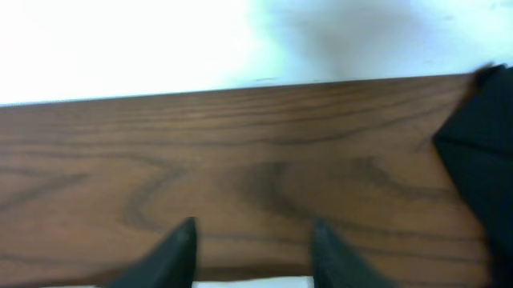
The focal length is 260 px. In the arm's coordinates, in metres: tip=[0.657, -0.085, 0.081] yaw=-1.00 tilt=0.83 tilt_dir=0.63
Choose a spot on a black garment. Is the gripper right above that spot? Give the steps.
Black garment: pixel (474, 136)
Going straight down, the gripper lands at: (263, 244)
Gap right in the image: about 0.150 m
Gap up in the image: about 0.070 m
Image right, in the arm's axes = (cos(yaw), sin(yaw)) = (cos(-1.00), sin(-1.00)) = (0.540, -0.841)
Image up, in the arm's axes = (-sin(yaw), cos(yaw)) = (0.841, 0.540)
Move = gap right * image right + gap up * image up = 0.150 * (0.540, -0.841) + 0.070 * (0.841, 0.540) = (0.140, -0.088) m
Target = tip + move = (0.657, -0.085) + (0.140, -0.088) = (0.797, -0.173) m
Length of the move = sqrt(0.140^2 + (-0.088)^2) = 0.165 m
Lined up (within 0.02 m)? 0.165 >= 0.02, so no
